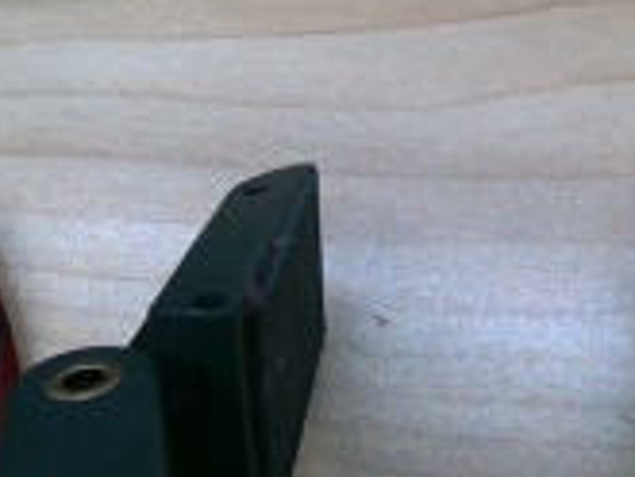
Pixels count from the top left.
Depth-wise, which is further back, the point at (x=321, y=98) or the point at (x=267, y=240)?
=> The point at (x=321, y=98)
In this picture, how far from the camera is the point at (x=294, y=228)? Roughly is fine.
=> About 8 cm
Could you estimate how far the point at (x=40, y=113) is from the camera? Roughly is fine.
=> About 13 cm
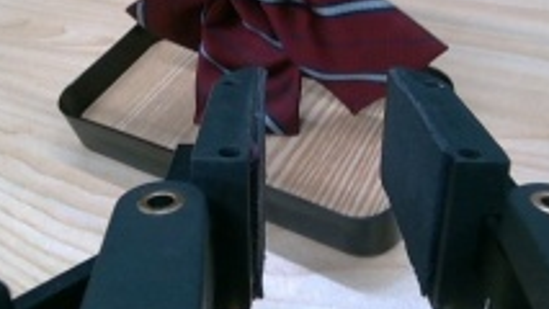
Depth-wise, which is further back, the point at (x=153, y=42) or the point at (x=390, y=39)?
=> The point at (x=153, y=42)
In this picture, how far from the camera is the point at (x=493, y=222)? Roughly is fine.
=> About 8 cm
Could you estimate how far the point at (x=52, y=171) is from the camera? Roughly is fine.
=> About 32 cm
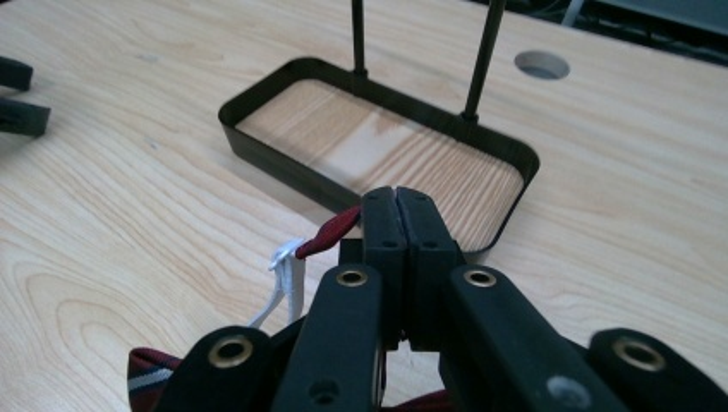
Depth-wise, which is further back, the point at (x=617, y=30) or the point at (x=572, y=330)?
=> The point at (x=617, y=30)
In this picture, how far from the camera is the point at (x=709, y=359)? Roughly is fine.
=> About 18 cm
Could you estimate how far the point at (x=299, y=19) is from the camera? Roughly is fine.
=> About 40 cm
